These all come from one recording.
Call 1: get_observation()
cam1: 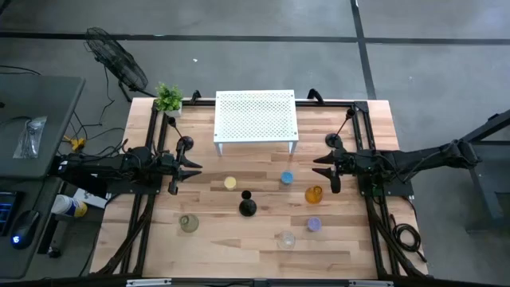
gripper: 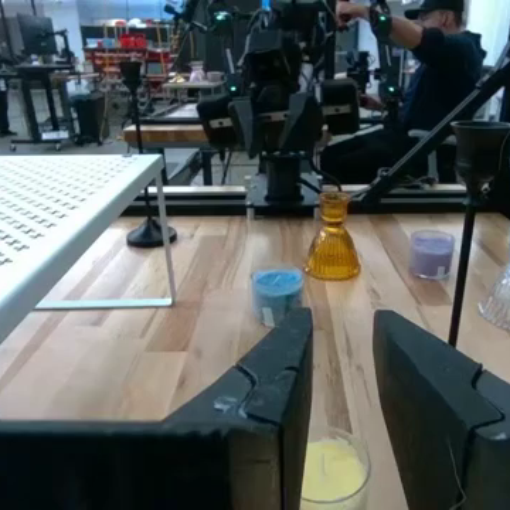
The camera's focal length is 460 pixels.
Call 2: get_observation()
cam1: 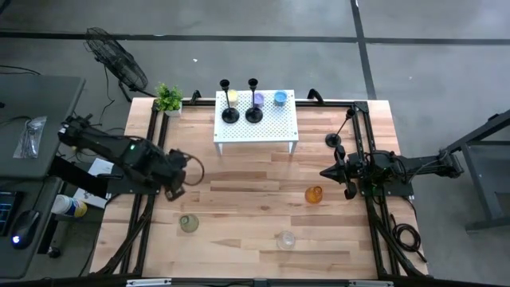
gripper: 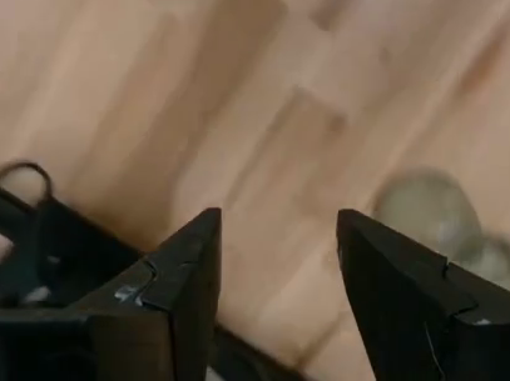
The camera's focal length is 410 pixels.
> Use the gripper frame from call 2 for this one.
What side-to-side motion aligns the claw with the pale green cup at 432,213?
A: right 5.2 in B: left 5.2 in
A
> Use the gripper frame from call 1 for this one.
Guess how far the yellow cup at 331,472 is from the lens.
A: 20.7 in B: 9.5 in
B
